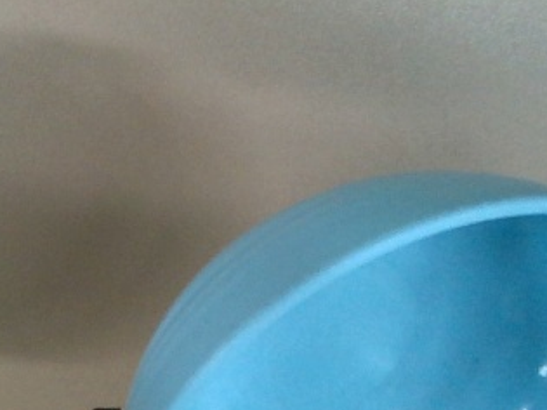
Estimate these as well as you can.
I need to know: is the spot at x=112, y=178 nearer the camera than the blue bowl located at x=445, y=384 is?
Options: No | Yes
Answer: No
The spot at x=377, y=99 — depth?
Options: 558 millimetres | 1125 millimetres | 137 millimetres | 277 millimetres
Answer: 277 millimetres
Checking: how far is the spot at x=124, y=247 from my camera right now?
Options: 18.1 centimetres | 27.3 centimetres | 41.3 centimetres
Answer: 27.3 centimetres
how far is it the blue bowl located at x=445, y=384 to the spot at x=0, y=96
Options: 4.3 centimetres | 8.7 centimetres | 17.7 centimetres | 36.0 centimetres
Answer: 17.7 centimetres
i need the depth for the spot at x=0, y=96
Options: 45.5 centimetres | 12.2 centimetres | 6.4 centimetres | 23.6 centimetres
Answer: 23.6 centimetres
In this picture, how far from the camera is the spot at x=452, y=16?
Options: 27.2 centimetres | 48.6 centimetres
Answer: 27.2 centimetres
